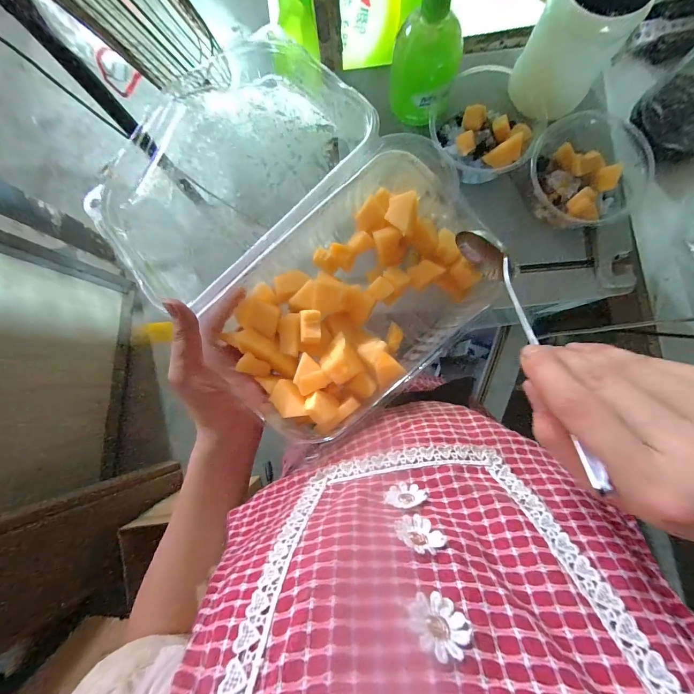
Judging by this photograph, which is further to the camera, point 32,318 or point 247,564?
point 32,318

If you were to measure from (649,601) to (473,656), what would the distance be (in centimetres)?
10.0

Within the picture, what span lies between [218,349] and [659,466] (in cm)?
30.7

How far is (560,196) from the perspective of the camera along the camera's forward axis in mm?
384

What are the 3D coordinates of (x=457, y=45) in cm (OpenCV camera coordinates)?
(12.8, -35.2, 35.7)

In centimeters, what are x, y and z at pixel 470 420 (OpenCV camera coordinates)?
(10.7, 6.4, 26.5)

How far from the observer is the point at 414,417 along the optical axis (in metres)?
0.276

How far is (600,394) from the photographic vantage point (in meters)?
0.149

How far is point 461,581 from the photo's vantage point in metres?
0.156

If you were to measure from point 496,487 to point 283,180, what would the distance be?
0.314 metres

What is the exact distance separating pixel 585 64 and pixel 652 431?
17.40 inches

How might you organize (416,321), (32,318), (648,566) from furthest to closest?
(32,318) → (416,321) → (648,566)

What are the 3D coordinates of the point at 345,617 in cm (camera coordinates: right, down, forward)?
(-0.1, 12.5, 14.1)

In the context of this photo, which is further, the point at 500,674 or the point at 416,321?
the point at 416,321

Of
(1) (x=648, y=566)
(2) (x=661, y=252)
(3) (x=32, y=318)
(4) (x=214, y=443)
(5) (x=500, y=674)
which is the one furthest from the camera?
(3) (x=32, y=318)

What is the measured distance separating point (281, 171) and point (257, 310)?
135 mm

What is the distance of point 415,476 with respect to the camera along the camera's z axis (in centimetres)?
22.8

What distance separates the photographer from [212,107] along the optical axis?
0.939ft

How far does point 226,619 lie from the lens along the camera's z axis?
0.151 meters

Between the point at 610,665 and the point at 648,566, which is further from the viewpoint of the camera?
the point at 648,566

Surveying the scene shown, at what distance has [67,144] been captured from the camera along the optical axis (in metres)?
1.331

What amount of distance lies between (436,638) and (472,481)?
0.321 ft

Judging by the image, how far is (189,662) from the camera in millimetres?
138
